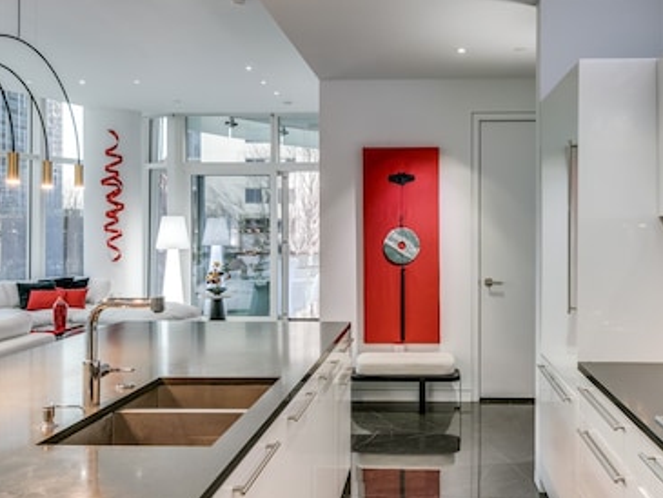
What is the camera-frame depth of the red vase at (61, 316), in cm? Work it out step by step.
Edges: (60, 298), (60, 335)
Actual size parallel to the image plane ≈ 21.1 cm
Size in pixels = 335 - 298 = 37 px
Focal length ≈ 650 px
Depth = focal length * actual size / size in pixels = 650 * 21.1 / 37 = 370.7 cm
